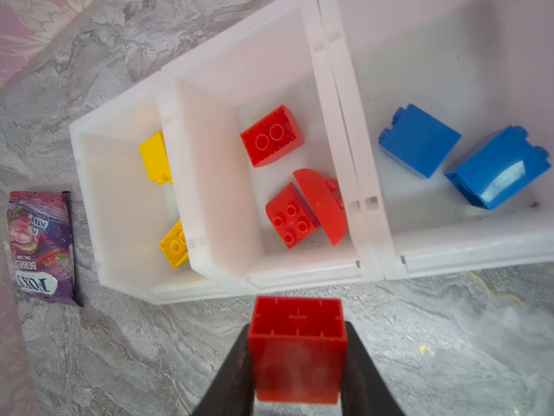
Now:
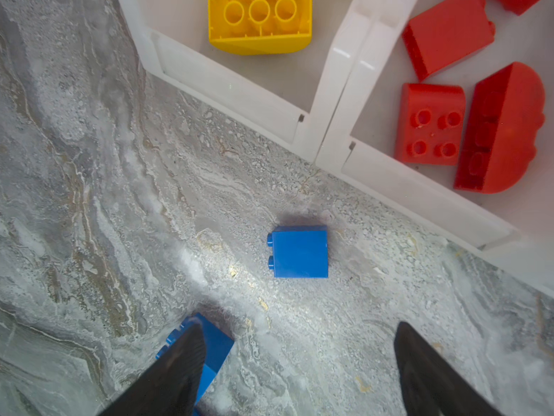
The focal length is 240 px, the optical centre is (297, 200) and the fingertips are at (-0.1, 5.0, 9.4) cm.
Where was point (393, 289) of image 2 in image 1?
[362, 327]
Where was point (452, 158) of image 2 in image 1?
[308, 230]
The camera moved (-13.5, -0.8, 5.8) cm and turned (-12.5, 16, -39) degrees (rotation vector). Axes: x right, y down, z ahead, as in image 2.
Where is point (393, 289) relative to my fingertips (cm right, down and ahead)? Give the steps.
Match in image 1: (362, 327)
Lens distortion: small
Corrected for the turn = (362, 327) rotated by (12.5, -16, 39) degrees = (226, 260)
Parallax in x = 226 - 393 = -167 px
Pixels from centre = 226 - 297 = -71 px
Depth = (focal length · move right - pixels from centre · move ahead) / parallax = (240 · (-13.5) - (-71) · 5.8) / (-167) = (-3240 - (-411.8)) / (-167) = -2828.2 / (-167) = 16.9 cm
Right of the camera ≈ 6.7 cm
Down from the camera ≈ 5.9 cm
From the fingertips = (right, down, depth) - fingertips = (6.7, 5.9, 16.9) - (-0.1, 5.0, 9.4) = (6.8, 0.9, 7.5) cm
Would closing now pinch that exact spot? no
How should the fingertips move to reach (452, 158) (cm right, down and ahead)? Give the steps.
Match in image 1: (308, 230)
Lens distortion: small
Corrected for the turn = (308, 230) rotated by (12.5, -16, 39) degrees = (240, 159)
Parallax in x = 240 - 452 = -212 px
Pixels from centre = 240 - 297 = -57 px
Depth = (focal length · move right - pixels from centre · move ahead) / parallax = (240 · (-13.5) - (-57) · 5.8) / (-212) = (-3240 - (-330.6)) / (-212) = -2909.4 / (-212) = 13.7 cm
Right of the camera ≈ 8.9 cm
Down from the camera ≈ -2.2 cm
From the fingertips = (right, down, depth) - fingertips = (8.9, -2.2, 13.7) - (-0.1, 5.0, 9.4) = (9.0, -7.2, 4.3) cm
Would closing now pinch that exact spot? no
